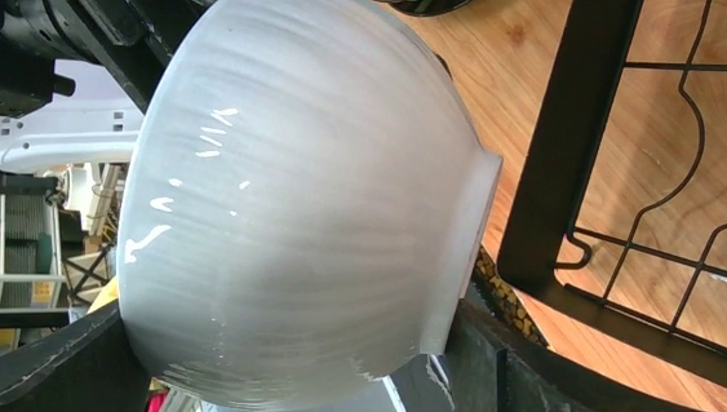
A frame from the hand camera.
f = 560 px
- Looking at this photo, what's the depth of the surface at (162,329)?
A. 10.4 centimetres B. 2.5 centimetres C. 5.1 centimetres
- A
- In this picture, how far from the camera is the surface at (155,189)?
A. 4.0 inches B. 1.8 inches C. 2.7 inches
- A
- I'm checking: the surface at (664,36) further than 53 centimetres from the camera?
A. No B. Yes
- A
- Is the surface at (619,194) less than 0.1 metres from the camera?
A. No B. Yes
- A
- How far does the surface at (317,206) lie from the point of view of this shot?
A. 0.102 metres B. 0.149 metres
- A
